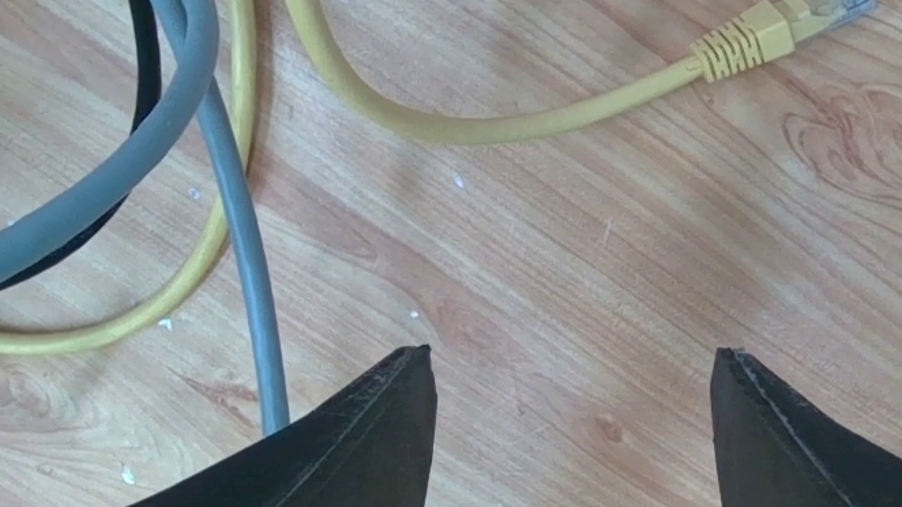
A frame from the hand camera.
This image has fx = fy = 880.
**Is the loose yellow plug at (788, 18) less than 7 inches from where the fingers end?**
Yes

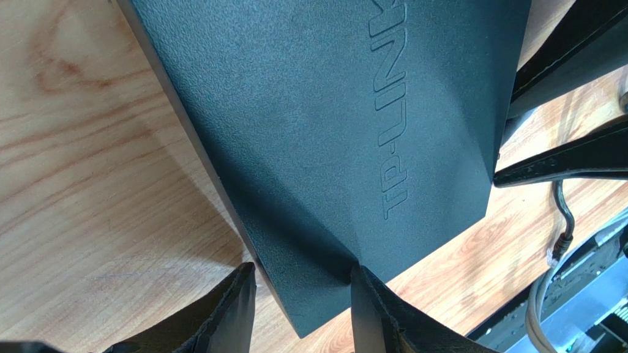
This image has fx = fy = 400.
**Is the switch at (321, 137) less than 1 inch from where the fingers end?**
No

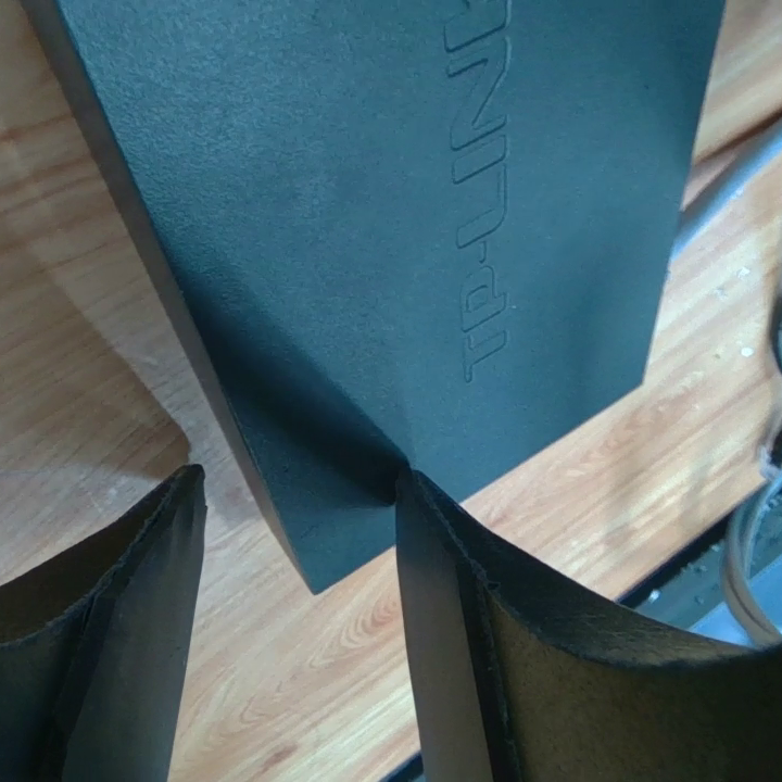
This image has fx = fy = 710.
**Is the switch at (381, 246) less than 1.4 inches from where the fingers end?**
No

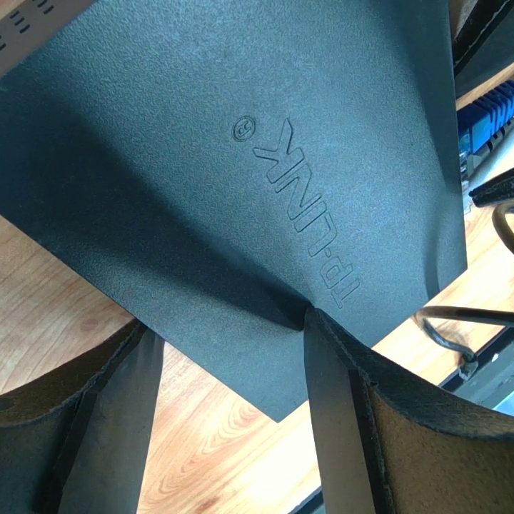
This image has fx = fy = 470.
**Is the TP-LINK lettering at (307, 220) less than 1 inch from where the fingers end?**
No

